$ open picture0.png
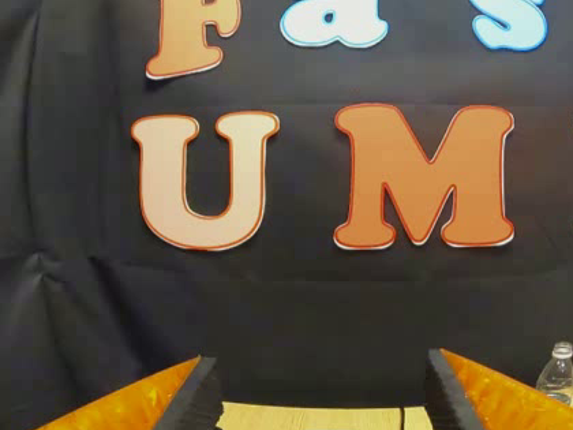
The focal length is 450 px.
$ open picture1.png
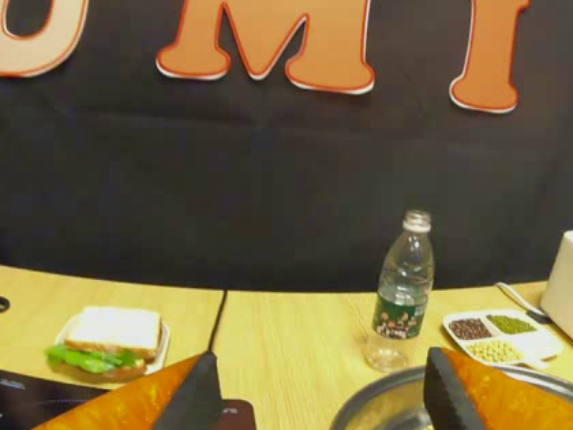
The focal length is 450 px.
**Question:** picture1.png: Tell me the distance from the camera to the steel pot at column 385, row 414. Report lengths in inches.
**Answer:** From where the picture was taken, the steel pot at column 385, row 414 is about 14.4 inches away.

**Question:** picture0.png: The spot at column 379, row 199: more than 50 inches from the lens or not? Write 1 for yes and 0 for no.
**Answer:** 0

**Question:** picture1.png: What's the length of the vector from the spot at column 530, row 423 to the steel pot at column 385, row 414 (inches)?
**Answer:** A string stretched from the spot at column 530, row 423 to the steel pot at column 385, row 414 would measure 12.4 inches.

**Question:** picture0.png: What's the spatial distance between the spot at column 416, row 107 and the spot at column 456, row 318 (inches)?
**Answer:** Taking depth into account, the spot at column 416, row 107 and the spot at column 456, row 318 are 19.2 inches apart.

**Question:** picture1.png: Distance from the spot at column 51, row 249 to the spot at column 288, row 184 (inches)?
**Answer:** As the crow flies, the spot at column 288, row 184 to the spot at column 51, row 249 is 18.1 inches.

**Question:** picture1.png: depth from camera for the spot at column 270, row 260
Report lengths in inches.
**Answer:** The camera's distance to the spot at column 270, row 260 comes out to 29.9 inches.

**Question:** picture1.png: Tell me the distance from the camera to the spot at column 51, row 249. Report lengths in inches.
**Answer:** The spot at column 51, row 249 appears at a camera distance of 28.6 inches.

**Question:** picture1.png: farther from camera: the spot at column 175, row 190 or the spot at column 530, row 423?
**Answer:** Of the two, the spot at column 175, row 190 and the spot at column 530, row 423, the farther is the spot at column 175, row 190.

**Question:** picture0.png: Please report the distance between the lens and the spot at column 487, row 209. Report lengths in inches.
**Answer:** The camera's distance to the spot at column 487, row 209 comes out to 30.9 inches.

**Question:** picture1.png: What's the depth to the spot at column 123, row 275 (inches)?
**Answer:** The spot at column 123, row 275 is at a depth of 29.7 inches.

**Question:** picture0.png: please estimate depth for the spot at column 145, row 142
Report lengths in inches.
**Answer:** The picture puts the spot at column 145, row 142 at a depth of 35.8 inches.

